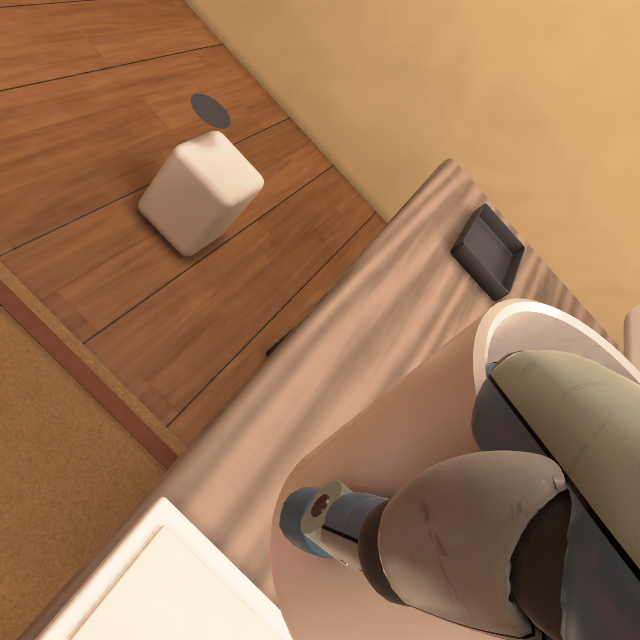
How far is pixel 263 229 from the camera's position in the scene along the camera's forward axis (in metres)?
2.031

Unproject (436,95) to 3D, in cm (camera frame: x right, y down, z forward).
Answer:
(45.2, -87.1, 225.9)

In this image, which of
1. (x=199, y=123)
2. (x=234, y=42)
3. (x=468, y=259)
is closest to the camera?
(x=468, y=259)

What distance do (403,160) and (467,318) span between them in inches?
63.22

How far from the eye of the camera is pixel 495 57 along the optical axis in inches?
83.15

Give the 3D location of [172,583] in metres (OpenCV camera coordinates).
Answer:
(-0.111, 0.198, 0.437)

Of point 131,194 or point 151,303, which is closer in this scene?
point 151,303

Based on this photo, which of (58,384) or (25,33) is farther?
(25,33)

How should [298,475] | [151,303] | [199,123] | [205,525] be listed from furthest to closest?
[199,123], [151,303], [205,525], [298,475]

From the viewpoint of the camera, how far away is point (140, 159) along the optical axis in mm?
1824

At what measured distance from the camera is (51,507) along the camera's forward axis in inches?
44.93

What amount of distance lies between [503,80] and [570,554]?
2.354 metres

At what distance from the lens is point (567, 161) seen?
2183 mm

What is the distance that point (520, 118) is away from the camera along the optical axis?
217.7cm

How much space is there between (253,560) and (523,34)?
2.099 meters

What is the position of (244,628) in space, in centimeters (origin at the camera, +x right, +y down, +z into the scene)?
(-5.9, 24.0, 45.4)

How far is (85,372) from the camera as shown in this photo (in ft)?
4.342

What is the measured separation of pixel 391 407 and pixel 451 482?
6.2 cm

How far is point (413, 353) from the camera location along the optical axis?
0.829 m

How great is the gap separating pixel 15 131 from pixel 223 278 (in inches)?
26.98

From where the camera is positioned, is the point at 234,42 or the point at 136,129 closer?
the point at 136,129

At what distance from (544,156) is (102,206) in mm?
1599

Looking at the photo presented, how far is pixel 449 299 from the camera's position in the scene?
975mm
